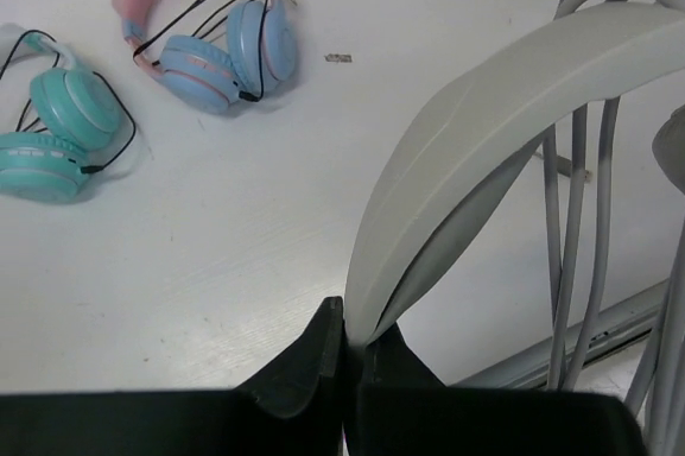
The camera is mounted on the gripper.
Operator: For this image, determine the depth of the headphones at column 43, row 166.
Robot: 454 mm
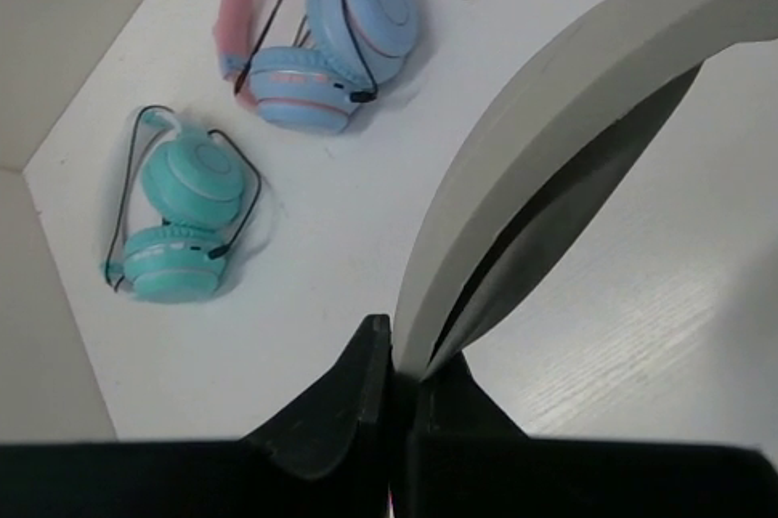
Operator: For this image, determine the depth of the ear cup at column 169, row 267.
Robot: 514 mm
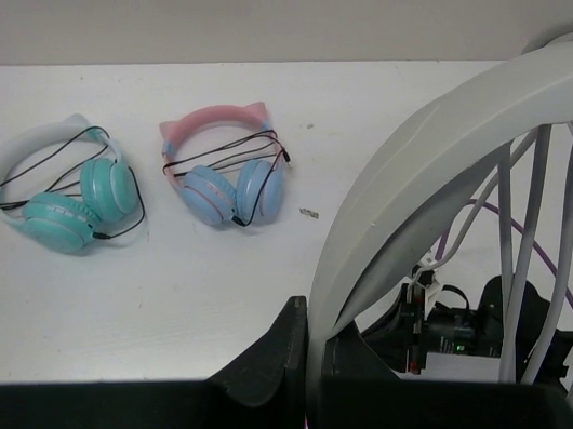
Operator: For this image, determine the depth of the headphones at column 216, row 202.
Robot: 577 mm
